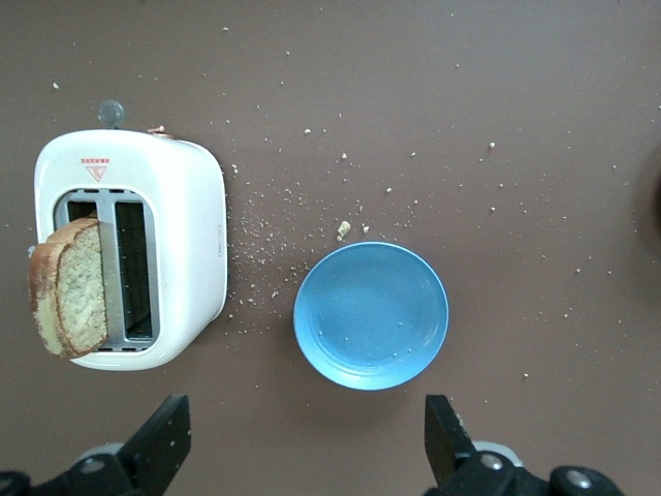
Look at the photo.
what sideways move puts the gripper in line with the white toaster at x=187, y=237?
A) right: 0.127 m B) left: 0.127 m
B
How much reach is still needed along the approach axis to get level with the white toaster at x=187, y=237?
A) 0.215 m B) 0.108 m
A
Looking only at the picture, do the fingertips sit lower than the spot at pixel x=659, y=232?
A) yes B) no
A
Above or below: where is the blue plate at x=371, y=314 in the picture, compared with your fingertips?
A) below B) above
B
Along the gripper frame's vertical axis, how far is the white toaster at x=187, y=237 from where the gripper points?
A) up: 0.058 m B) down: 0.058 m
A
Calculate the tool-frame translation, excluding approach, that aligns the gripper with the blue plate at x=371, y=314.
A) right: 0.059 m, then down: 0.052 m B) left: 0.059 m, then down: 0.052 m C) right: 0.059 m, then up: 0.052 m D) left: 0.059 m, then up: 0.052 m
A
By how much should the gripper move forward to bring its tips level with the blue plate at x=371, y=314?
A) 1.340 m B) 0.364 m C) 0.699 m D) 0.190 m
B
